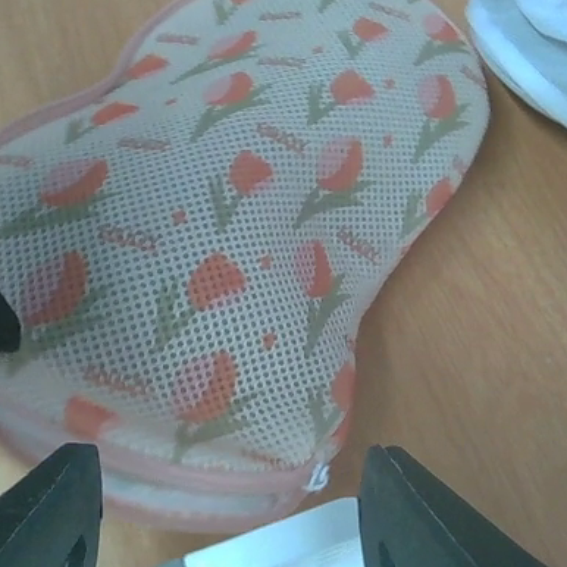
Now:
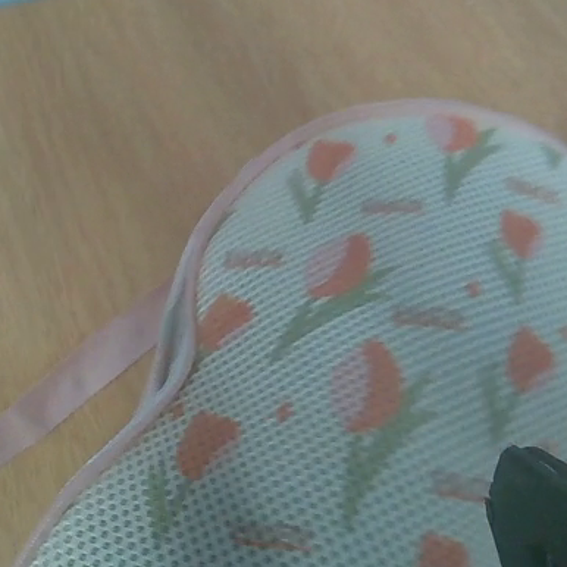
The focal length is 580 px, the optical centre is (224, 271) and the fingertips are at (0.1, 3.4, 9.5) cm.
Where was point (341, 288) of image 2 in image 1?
[229, 54]
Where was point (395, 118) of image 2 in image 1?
out of view
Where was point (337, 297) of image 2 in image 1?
[225, 58]
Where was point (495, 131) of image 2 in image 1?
out of view
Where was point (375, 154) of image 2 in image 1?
out of view
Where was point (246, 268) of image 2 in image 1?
[171, 43]
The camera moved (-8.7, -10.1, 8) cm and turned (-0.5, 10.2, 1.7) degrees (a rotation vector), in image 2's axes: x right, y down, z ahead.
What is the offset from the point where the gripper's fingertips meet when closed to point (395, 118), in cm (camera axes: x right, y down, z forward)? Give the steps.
In image 1: out of view, so can't triangulate
Estimated depth: about 23.2 cm
Right of the camera = (x - centre x) * depth / focal length = (395 - 224) * 23.2 / 580 = 6.8 cm
Down from the camera = (y - centre y) * depth / focal length = (118 - 271) * 23.2 / 580 = -6.1 cm
Offset = (right, down, depth) - fingertips = (6.8, -6.1, 23.2) - (0.1, 3.4, 9.5) = (6.7, -9.5, 13.7) cm
Between the fingers? no
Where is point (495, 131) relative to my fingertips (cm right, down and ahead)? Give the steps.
In image 1: out of view, so can't triangulate
Estimated depth: about 22.7 cm
Right of the camera: about 10.7 cm
Down from the camera: about -5.6 cm
Offset = (right, down, depth) - fingertips = (10.7, -5.6, 22.7) - (0.1, 3.4, 9.5) = (10.6, -9.0, 13.2) cm
Between the fingers? no
